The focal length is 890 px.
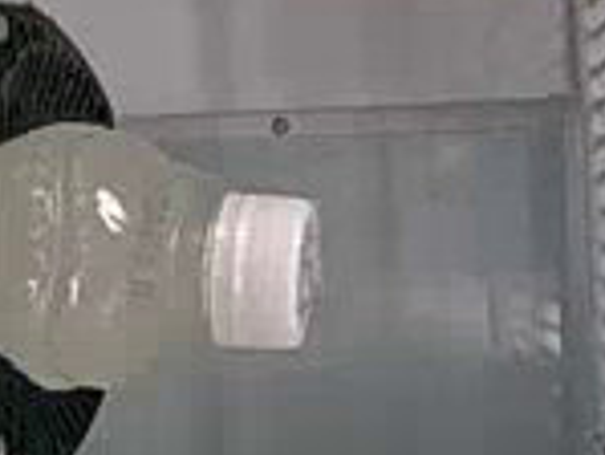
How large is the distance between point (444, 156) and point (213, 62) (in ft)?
0.408

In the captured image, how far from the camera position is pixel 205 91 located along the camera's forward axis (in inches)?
17.30

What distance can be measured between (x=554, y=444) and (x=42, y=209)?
342 millimetres

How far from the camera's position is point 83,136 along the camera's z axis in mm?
160

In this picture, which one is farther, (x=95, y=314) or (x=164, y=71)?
(x=164, y=71)

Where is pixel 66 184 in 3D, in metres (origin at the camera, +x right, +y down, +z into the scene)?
(-0.040, -0.007, 0.156)

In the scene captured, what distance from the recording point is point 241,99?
438mm

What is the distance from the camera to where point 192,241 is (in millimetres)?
166

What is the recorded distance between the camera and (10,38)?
0.162m

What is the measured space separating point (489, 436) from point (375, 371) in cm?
6.5

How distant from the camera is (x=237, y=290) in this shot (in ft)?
0.538

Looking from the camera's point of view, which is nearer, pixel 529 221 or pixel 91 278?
pixel 91 278

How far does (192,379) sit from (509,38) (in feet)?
0.762

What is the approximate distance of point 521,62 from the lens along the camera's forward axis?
0.424 metres

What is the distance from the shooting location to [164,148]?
1.474 ft

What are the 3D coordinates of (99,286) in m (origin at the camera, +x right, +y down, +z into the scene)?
(-0.035, 0.010, 0.159)

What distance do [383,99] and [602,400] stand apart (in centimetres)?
17.9

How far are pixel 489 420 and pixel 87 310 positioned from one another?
317 millimetres

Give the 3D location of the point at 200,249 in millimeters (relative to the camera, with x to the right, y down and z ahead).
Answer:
(-18, 4, 166)

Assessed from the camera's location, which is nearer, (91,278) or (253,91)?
(91,278)

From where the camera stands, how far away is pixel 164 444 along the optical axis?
45.1 centimetres
